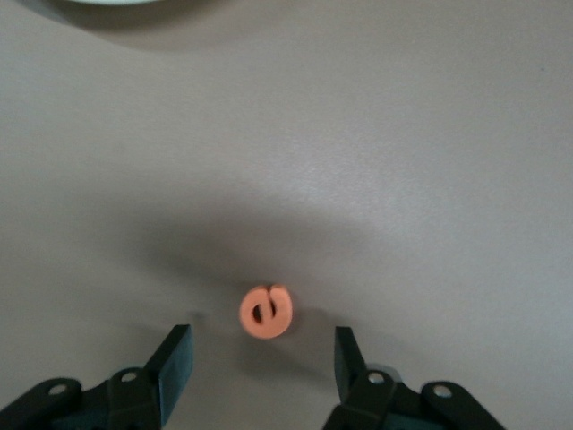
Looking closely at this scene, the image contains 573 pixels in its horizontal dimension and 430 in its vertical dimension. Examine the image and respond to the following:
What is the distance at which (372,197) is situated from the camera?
17.8 centimetres

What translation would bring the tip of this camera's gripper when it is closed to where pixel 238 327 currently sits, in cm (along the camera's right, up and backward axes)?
(-1.5, 0.3, -1.5)

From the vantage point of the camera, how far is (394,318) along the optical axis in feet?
0.58

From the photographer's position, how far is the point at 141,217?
6.97 inches

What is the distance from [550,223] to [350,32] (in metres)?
0.14

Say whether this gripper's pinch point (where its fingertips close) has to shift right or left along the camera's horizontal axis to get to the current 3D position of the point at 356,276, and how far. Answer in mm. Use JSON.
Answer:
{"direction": "right", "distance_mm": 46}

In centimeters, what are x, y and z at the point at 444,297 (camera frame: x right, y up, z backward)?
(8.1, -4.2, -17.8)

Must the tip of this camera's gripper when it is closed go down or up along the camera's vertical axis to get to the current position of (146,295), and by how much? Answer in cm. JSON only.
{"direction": "up", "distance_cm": 1.9}

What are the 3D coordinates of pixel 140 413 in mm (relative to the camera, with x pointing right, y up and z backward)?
(-39, -52, -90)

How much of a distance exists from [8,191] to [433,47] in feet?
0.76

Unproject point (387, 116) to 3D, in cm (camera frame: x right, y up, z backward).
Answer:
(5.1, 5.1, -17.7)

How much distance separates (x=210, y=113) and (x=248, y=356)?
0.416ft

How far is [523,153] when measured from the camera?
0.584ft

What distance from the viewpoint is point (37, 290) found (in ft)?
0.58

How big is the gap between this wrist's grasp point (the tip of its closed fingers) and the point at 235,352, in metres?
0.03

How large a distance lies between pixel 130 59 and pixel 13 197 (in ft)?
0.30

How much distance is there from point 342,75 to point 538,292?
15.2 cm

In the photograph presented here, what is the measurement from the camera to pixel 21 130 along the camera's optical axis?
0.18m

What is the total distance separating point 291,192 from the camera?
177 mm

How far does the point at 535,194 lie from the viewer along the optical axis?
178mm

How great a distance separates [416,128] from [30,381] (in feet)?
0.78

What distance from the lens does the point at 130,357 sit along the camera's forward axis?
0.584 feet
